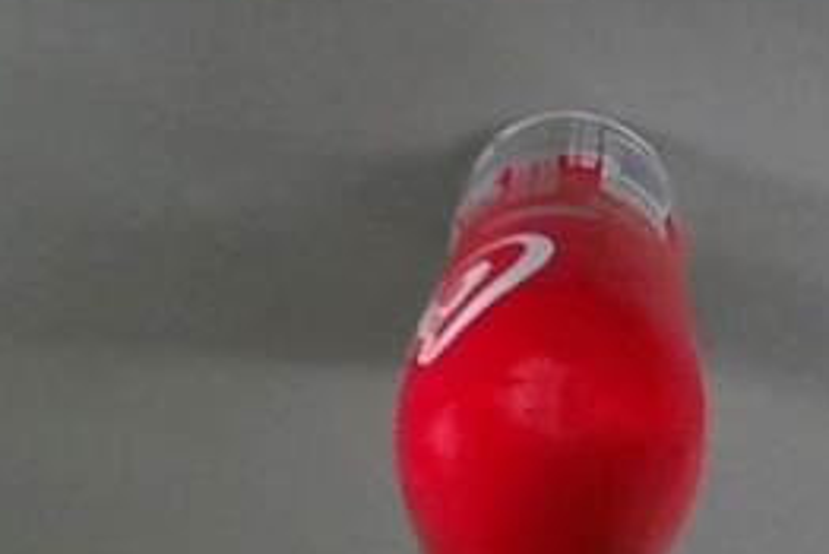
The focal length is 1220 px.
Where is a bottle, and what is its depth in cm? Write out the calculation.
Location: (552, 394)
Edge pixels: (403, 495), (694, 495)
Span in the image = 694 - 403 = 291 px
Physical span ≈ 4.1 cm
Depth = focal length · physical span / span in the image = 1220 · 4.1 / 291 = 17.2 cm
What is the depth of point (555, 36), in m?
0.28
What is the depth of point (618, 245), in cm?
20.3
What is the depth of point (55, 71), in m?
0.29
